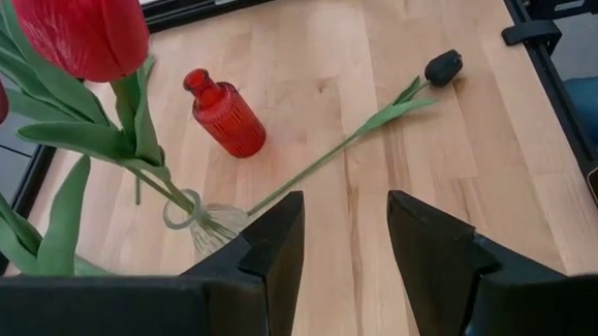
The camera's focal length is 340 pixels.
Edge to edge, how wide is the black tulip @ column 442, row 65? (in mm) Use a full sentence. The black tulip @ column 442, row 65 is roughly 32 mm across.
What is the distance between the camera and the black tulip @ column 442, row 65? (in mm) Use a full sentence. Relative to the camera, the black tulip @ column 442, row 65 sits at a depth of 390 mm.
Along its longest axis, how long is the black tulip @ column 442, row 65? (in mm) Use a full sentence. The actual length of the black tulip @ column 442, row 65 is close to 44 mm.
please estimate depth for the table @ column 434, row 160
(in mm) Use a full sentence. Along the camera's viewing axis, the table @ column 434, row 160 is 372 mm out.
